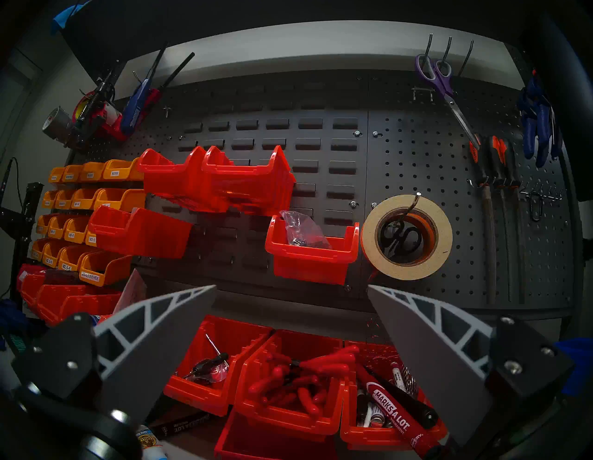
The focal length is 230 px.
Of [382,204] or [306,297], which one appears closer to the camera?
[382,204]

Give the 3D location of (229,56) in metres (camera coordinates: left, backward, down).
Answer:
(0.223, -0.720, -0.606)

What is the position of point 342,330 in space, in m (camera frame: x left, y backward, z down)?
(-0.093, -0.411, 0.192)

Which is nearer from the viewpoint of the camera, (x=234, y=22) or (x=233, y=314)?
(x=233, y=314)

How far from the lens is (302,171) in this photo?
17.60 inches

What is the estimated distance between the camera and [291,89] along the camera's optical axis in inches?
19.66

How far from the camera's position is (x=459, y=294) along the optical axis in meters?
0.346

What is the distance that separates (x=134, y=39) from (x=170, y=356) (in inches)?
37.49

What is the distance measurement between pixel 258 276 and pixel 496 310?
16.88 inches

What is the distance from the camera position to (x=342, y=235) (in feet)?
1.330

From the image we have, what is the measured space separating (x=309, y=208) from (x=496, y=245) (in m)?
0.348

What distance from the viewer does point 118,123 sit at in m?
0.523

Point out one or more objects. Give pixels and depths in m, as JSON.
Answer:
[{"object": "red bins", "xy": [309, 267], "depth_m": 0.258}]

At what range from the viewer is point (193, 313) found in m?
0.091

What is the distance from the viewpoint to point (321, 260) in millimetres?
243

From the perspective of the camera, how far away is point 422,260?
11.03 inches

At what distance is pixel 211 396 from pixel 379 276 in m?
0.300

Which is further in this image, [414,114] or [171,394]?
[414,114]
